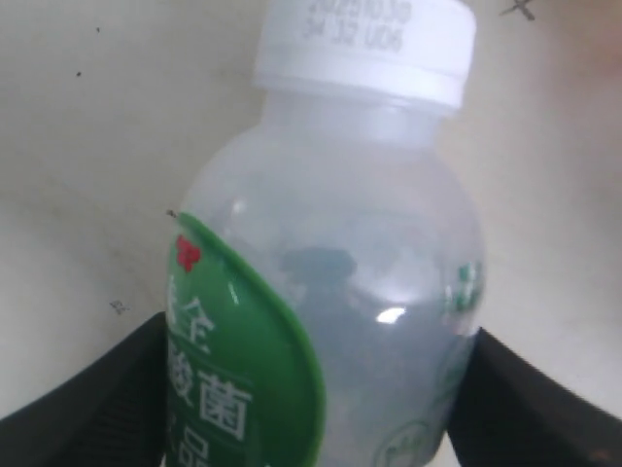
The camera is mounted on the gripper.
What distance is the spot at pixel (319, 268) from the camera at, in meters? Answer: 0.078
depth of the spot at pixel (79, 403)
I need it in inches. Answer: 3.0
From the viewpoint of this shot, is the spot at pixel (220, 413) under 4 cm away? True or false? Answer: false
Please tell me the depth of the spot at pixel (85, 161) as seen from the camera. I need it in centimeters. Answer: 13.6
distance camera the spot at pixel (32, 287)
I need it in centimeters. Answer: 14.4
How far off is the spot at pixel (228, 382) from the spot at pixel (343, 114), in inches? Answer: 2.1
